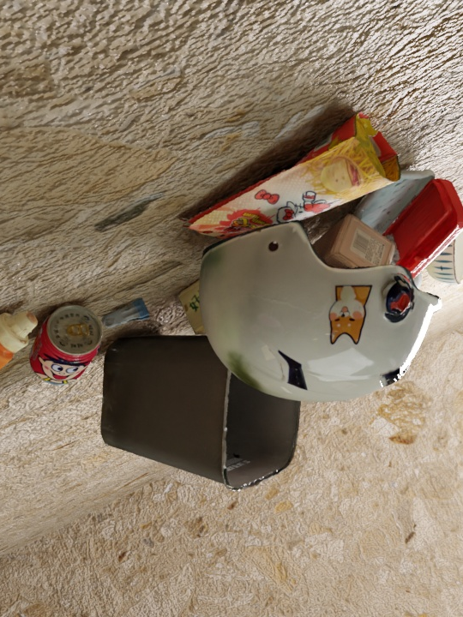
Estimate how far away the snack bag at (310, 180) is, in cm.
78.9
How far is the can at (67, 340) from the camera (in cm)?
88.8
